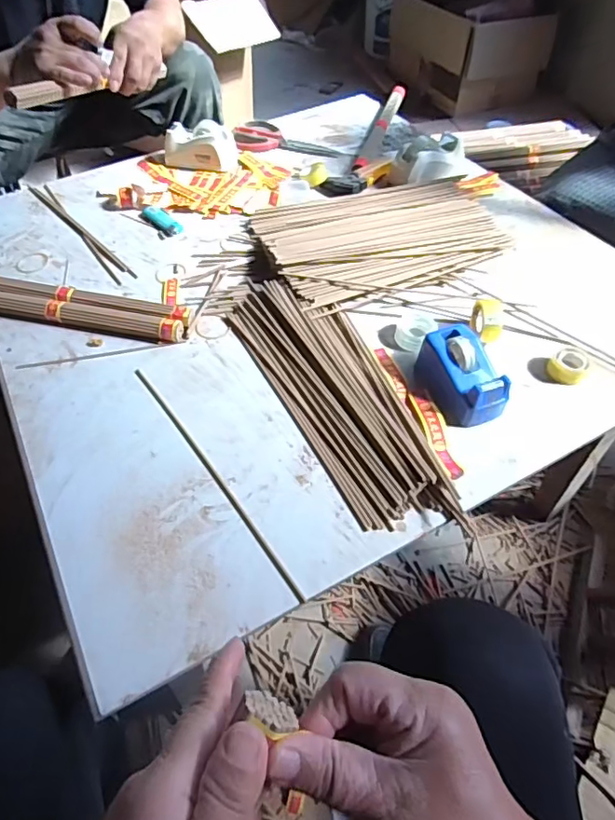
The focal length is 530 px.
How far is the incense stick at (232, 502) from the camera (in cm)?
53.0
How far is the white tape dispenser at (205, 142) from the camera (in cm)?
89.5
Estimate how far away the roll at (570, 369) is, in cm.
58.5
